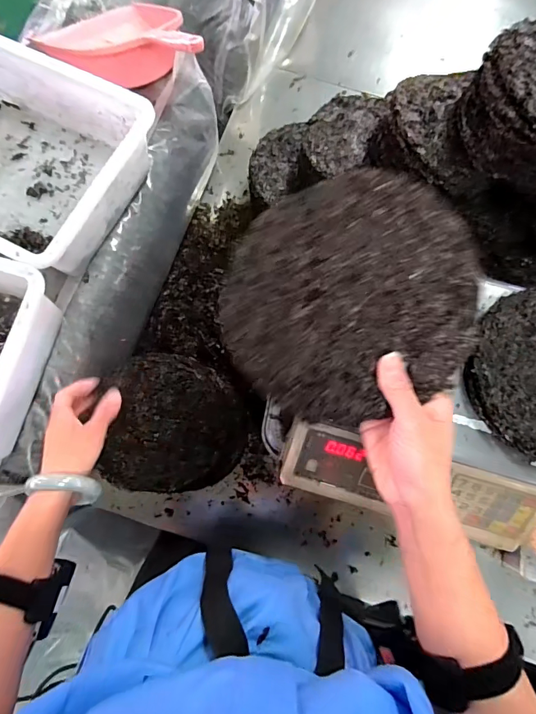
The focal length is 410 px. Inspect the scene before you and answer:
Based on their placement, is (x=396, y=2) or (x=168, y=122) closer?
(x=168, y=122)

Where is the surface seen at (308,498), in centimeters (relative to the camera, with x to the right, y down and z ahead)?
(7.3, 25.2, 72.5)

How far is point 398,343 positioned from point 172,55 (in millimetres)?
682

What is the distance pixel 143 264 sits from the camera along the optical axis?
66.5cm

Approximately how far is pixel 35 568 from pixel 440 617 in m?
0.345

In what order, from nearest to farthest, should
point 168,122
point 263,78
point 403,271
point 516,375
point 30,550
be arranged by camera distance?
point 403,271 < point 30,550 < point 516,375 < point 168,122 < point 263,78

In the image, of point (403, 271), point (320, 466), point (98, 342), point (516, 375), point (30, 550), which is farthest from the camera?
point (98, 342)

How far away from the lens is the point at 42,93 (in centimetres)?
63.5

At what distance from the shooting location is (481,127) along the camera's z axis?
551 millimetres

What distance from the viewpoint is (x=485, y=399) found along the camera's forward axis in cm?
46.4

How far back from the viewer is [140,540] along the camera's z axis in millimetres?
995

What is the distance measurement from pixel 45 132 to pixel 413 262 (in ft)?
2.195

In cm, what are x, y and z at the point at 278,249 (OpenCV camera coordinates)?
(1.0, -9.4, 35.5)

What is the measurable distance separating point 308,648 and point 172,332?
1.764ft

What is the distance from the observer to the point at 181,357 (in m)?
0.624

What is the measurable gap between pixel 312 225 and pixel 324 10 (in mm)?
971

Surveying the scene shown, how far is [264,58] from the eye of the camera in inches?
35.92

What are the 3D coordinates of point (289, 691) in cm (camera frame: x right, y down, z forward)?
(1.3, 20.0, 24.3)

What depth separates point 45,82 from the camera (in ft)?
2.014

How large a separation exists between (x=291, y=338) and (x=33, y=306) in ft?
1.077

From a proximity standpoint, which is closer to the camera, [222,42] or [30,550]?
[30,550]

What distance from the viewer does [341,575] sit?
0.710m

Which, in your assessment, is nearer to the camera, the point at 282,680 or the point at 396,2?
the point at 282,680
